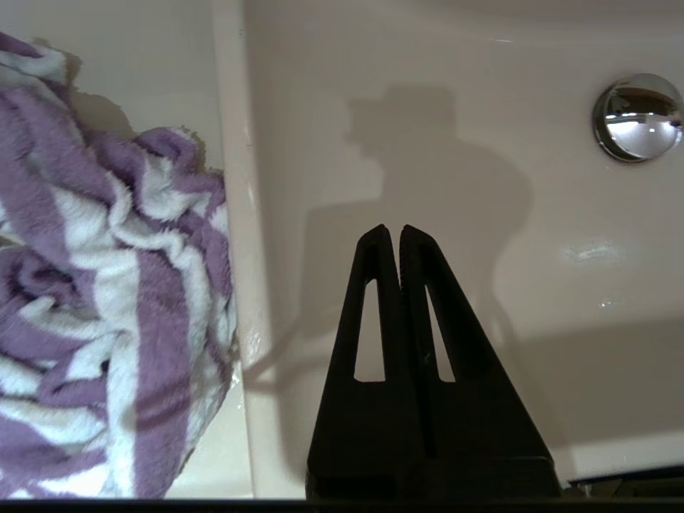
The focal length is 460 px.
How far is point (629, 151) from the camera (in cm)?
33.4
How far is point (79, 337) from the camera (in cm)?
22.9
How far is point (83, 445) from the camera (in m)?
0.235
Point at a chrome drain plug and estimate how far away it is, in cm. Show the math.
Pixel: (638, 117)
Opposite edges: (631, 74), (646, 161)
Span in pixels = √((646 − 631)² + (161 − 74)²) = 88 px
Real span ≈ 6.4 cm
Distance from the camera = focal length × real span / span in pixels = 460 × 6.4 / 88 = 33.5 cm
